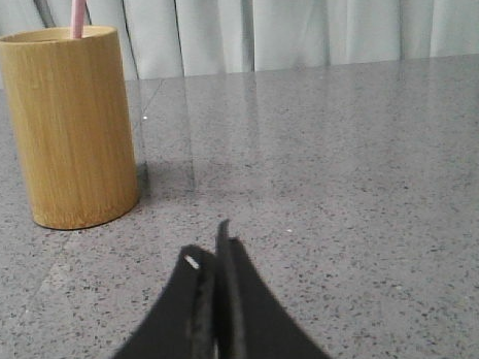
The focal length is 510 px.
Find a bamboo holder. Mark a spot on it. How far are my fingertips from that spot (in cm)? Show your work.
Where the fingertips would meet: at (216, 282), depth ≈ 11.7 cm
Bamboo holder: at (64, 83), depth ≈ 31.8 cm
Ahead = object depth - fingertip depth = 31.8 - 11.7 = 20.1 cm
Right of the fingertips ≈ -9.0 cm
Down from the fingertips ≈ -6.9 cm
Total distance = √(ahead² + right² + down²) = √(20.1² + (-9.0)² + (-6.9)²) = 23.1 cm
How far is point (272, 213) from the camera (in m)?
0.352
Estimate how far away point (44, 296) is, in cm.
28.7
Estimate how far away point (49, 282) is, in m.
0.299
